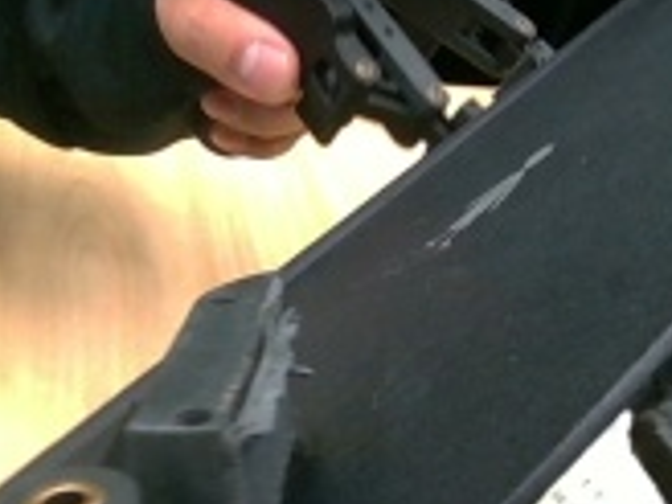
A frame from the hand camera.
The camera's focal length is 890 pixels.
Q1. Estimate depth: point (174, 79).
[1] 64.4 cm [2] 13.4 cm [3] 29.4 cm
A1. 3

Q2. Point (235, 43) — depth?
[1] 25.1 cm [2] 14.9 cm
A2. 1

Q3. Tell me if point (88, 276) is farther away than point (92, 75).
[1] No [2] Yes
A3. 2

Q4. how far apart point (174, 79) and point (206, 370)
[1] 44.7 cm [2] 173.3 cm [3] 22.7 cm [4] 88.0 cm
A4. 3

Q5. In terms of distance from the camera, does point (170, 301) exceed point (206, 370)?
[1] Yes [2] No
A5. 1

Q6. what depth is point (174, 460) at
[1] 1.6 cm [2] 7.1 cm [3] 3.4 cm
A6. 2

Q7. What is the distance between point (174, 460) and point (170, 301), measured point to point?
[1] 9.4 cm [2] 32.0 cm [3] 5.1 cm [4] 17.4 cm
A7. 2

